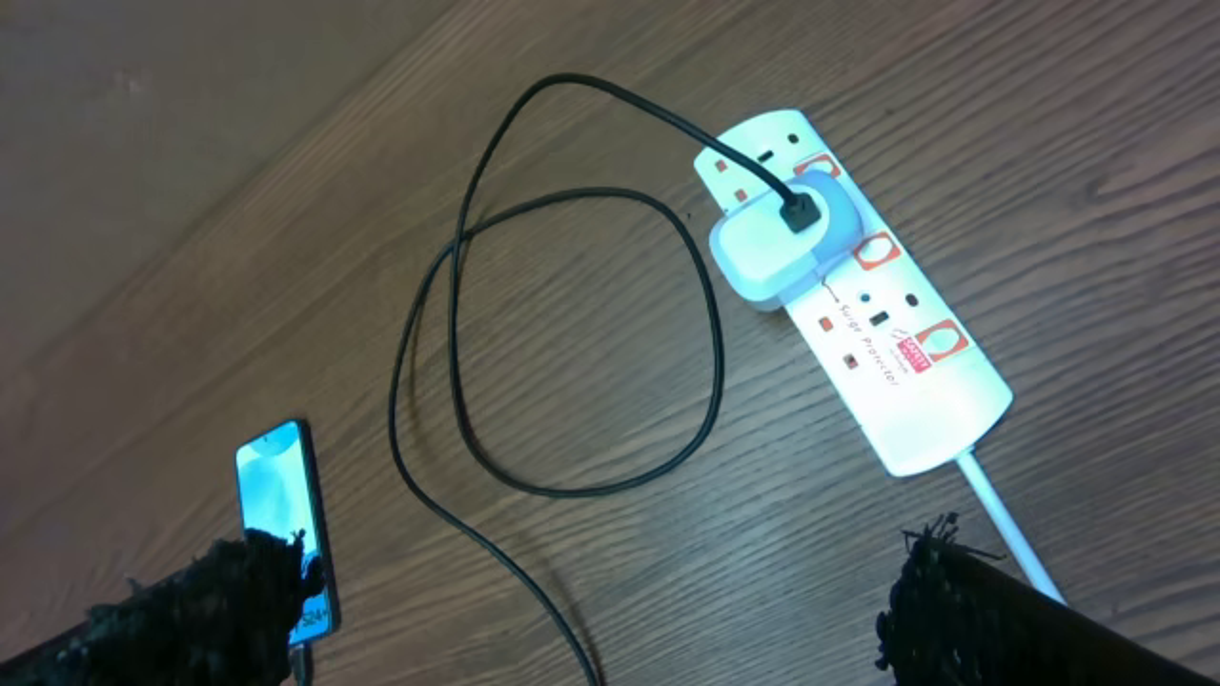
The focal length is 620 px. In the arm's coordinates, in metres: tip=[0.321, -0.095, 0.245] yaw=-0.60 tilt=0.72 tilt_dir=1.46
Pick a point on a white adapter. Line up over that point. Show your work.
White adapter: at (925, 391)
Going straight down, the gripper lands at: (790, 495)
Gap right in the image ≈ 0.066 m
Gap up in the image ≈ 0.050 m
Image right, in the arm's axes = (cos(yaw), sin(yaw)) = (cos(-0.60), sin(-0.60)) = (0.825, -0.565)
Image up, in the arm's axes = (-sin(yaw), cos(yaw)) = (0.565, 0.825)
Move = gap right · image right + gap up · image up = 0.066 · (0.825, -0.565) + 0.050 · (0.565, 0.825) = (0.083, 0.004) m
Target = tip + move = (0.321, -0.095) + (0.083, 0.004) = (0.404, -0.091) m
Length of the move = √(0.083² + 0.004²) = 0.083 m
Lined up before moving (within 0.02 m)? 0.083 ≥ 0.02, so no
